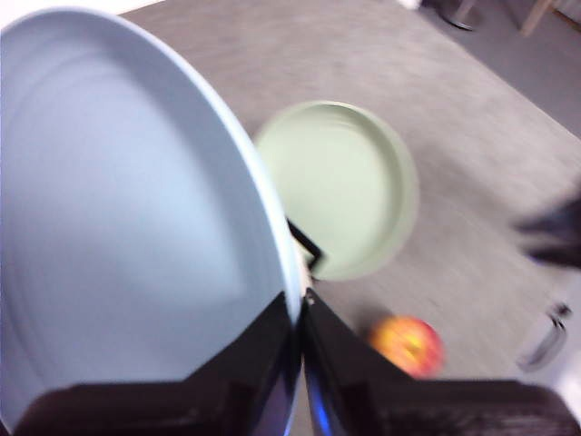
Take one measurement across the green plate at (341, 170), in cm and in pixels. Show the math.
True span ~ 18.7 cm
Opposite edges: (312, 102), (382, 263)
Span in the image = sqrt((382 - 312)**2 + (263 - 102)**2) = 176 px
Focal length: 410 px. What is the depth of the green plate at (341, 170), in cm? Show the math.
Depth = focal length * true span / span in the image = 410 * 18.7 / 176 = 43.6 cm
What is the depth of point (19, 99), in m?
0.176
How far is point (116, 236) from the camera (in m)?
0.174
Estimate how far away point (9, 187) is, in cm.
19.3
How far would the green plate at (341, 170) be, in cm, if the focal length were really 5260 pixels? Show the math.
Depth = focal length * true span / span in the image = 5260 * 18.7 / 176 = 558.9 cm
